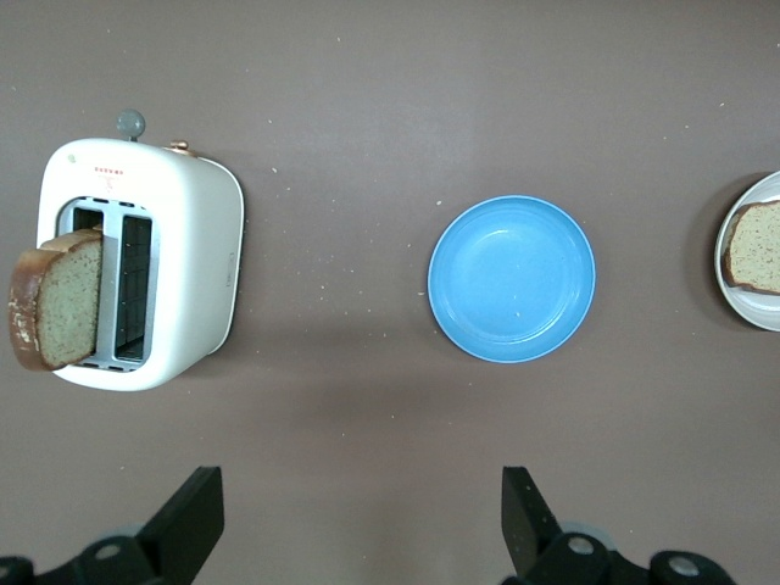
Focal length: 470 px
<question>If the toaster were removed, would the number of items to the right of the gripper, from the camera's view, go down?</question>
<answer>No.</answer>
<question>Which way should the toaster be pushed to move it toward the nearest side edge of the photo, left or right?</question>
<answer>Left.</answer>
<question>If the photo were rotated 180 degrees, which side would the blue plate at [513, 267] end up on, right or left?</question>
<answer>Left.</answer>
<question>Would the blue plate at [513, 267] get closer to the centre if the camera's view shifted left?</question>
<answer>No.</answer>
